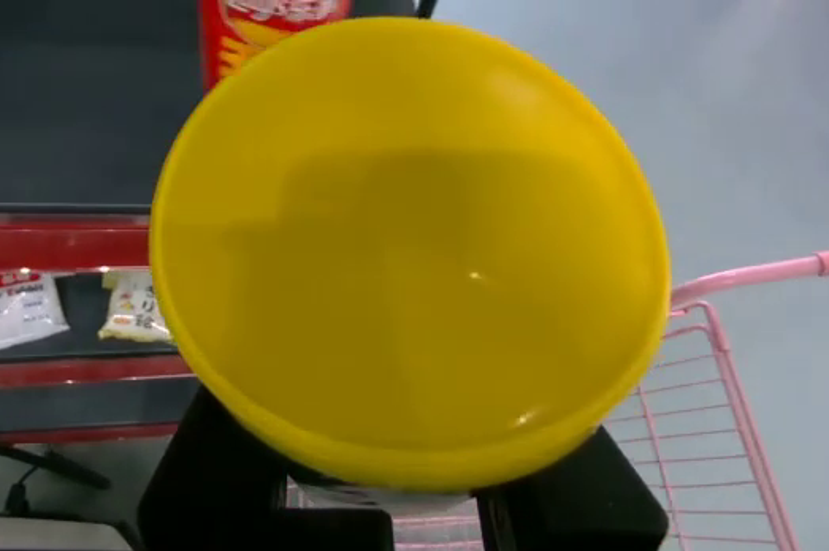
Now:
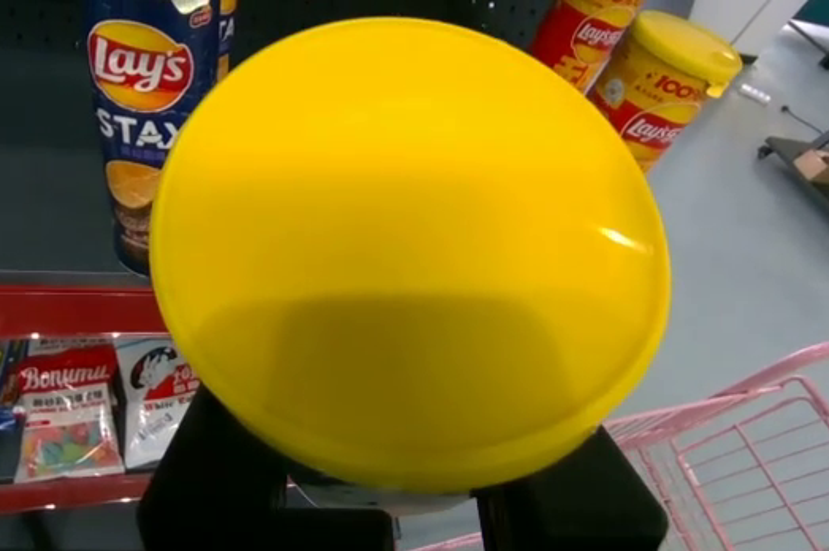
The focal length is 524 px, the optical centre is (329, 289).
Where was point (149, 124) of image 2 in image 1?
out of view
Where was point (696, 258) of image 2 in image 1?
[743, 117]
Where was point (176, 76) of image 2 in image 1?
out of view
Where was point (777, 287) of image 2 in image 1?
out of view
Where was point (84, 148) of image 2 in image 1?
out of view
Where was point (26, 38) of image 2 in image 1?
out of view
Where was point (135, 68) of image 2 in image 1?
out of view
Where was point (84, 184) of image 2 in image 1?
out of view
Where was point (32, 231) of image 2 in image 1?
out of view
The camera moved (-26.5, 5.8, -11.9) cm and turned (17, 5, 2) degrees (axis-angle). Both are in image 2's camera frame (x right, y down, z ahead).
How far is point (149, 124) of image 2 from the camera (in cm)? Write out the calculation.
Match in image 1: out of view, so can't triangulate
Depth by eye ≈ 27.4 cm
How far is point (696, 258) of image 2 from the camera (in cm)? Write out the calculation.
Match in image 1: (743, 117)
Lens distortion: small
Corrected for the turn = (743, 117) rotated by (-17, -5, -2) degrees = (652, 272)
Disparity in x = 652 − 696 = -44 px
Pixels from centre = 652 − 329 = 323 px
Depth = (focal length × move right − pixels from centre × move ahead) / disparity = (524 × (-26.5) − 323 × (-11.9)) / (-44) = (-13886 − (-3843.7)) / (-44) = -10042.3 / (-44) = 228.2 cm
